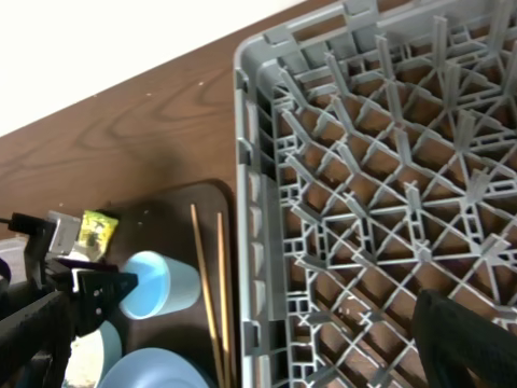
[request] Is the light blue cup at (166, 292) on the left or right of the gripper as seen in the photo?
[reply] The side of the gripper that the light blue cup at (166, 292) is on is the left.
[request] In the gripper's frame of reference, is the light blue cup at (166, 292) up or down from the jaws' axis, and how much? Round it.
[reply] In the end effector's frame, the vertical correction needed to align with the light blue cup at (166, 292) is 19 centimeters down.
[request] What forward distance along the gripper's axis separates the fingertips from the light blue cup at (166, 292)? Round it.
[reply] The approach-axis offset between the TCP and the light blue cup at (166, 292) is 24 centimeters.
